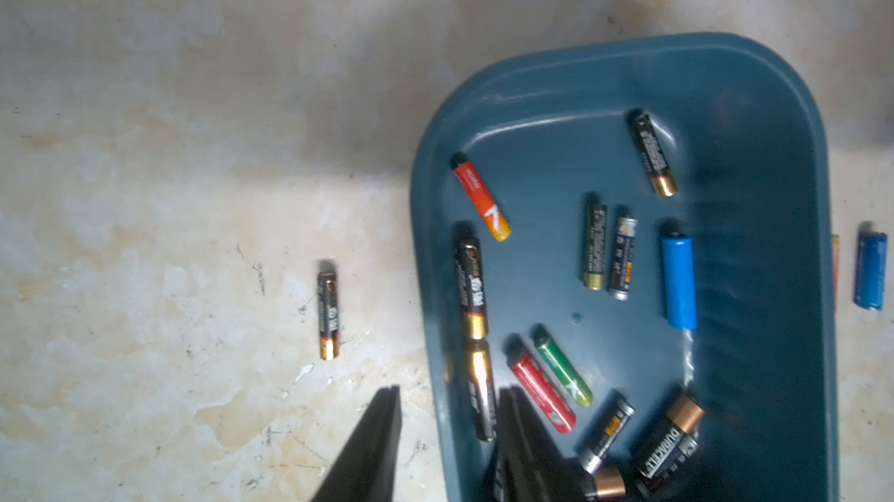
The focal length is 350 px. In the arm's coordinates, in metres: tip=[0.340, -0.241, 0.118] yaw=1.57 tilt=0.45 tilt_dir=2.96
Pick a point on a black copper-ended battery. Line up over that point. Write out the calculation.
Black copper-ended battery: at (466, 246)
Going straight down, the gripper lands at: (450, 344)
Offset right in the image ≈ 0.011 m
Offset up in the image ≈ 0.027 m
Image right, in the arm's axes = (cos(yaw), sin(yaw)) = (cos(1.57), sin(1.57)) = (0.001, 1.000)
Image up, in the arm's axes = (-sin(yaw), cos(yaw)) = (-1.000, 0.001)
Move = offset right × image right + offset up × image up = 0.011 × (0.001, 1.000) + 0.027 × (-1.000, 0.001) = (-0.027, 0.011) m
Target = tip + move = (0.340, -0.241) + (-0.027, 0.011) = (0.313, -0.230) m
Distance to move = √((-0.027)² + 0.011²) = 0.029 m
Lined up already (within 0.02 m)? 0.029 ≥ 0.02, so no
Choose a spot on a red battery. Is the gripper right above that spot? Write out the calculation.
Red battery: at (525, 368)
Going straight down, the gripper lands at: (450, 344)
Offset right in the image ≈ 0.043 m
Offset up in the image ≈ -0.036 m
Image right, in the arm's axes = (cos(yaw), sin(yaw)) = (cos(1.57), sin(1.57)) = (0.001, 1.000)
Image up, in the arm's axes = (-sin(yaw), cos(yaw)) = (-1.000, 0.001)
Move = offset right × image right + offset up × image up = 0.043 × (0.001, 1.000) + (-0.036) × (-1.000, 0.001) = (0.036, 0.043) m
Target = tip + move = (0.340, -0.241) + (0.036, 0.043) = (0.376, -0.198) m
Distance to move = √(0.036² + 0.043²) = 0.056 m
Lined up (within 0.02 m)? 0.056 ≥ 0.02, so no
